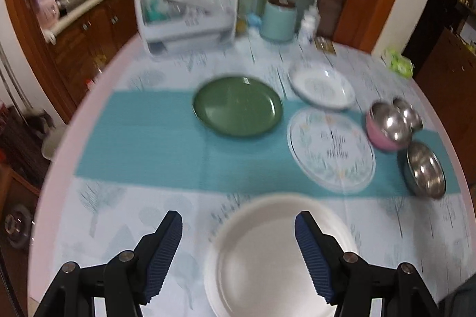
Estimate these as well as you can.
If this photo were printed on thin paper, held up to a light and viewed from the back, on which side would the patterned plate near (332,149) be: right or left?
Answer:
left
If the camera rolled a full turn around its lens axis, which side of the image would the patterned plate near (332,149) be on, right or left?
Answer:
right
